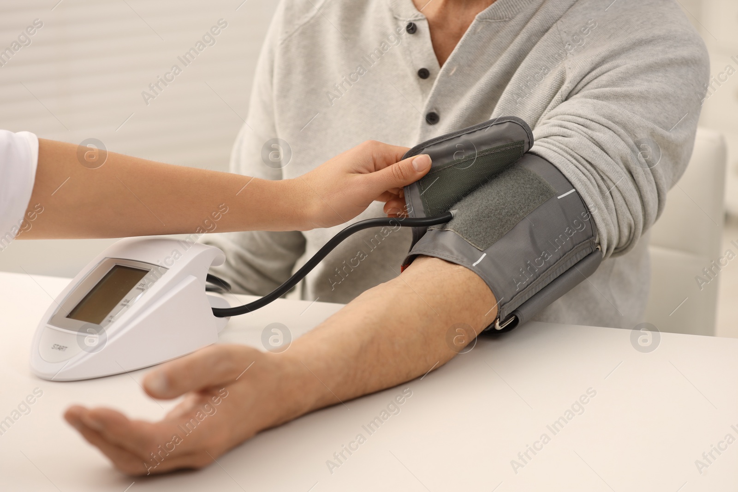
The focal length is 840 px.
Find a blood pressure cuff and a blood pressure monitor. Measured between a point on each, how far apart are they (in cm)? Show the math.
Blood pressure cuff: at (504, 217), depth ~ 73.5 cm
Blood pressure monitor: at (131, 311), depth ~ 69.3 cm
Offset in the image plane ~ 32.4 cm
Depth offset = 73.5 - 69.3 = 4.2 cm
Distance = sqrt(offset in the image plane**2 + depth offset**2) = sqrt(32.4**2 + 4.2**2) = 32.7 cm
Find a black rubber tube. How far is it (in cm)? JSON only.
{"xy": [325, 251], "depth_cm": 78.6}
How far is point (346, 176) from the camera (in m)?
0.797
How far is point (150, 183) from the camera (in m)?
0.755
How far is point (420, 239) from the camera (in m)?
0.764
